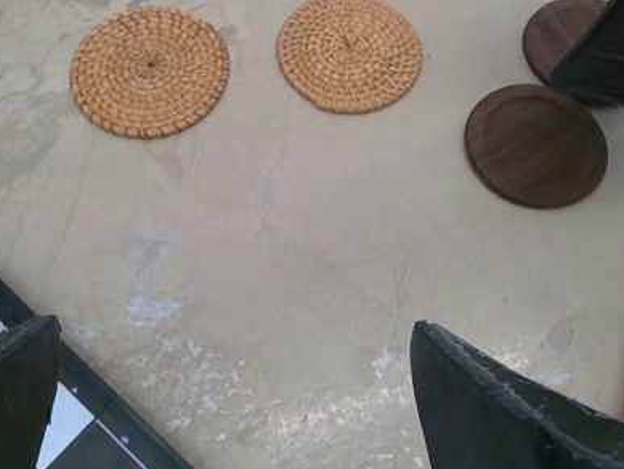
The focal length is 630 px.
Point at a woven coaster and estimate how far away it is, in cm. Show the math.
Position in the image: (149, 73)
Endpoints: (71, 73), (228, 73)
Apparent size = 228 - 71 = 157 px
Real size ≈ 10.7 cm
Depth = focal length · real size / apparent size = 630 · 10.7 / 157 = 42.9 cm
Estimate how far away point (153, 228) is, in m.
0.381
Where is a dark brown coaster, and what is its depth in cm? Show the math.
Position in the image: (534, 145)
Endpoints: (465, 146), (605, 146)
Apparent size = 605 - 465 = 140 px
Real size ≈ 8.9 cm
Depth = focal length · real size / apparent size = 630 · 8.9 / 140 = 40.0 cm
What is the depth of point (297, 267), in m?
0.370
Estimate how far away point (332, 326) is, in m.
0.356
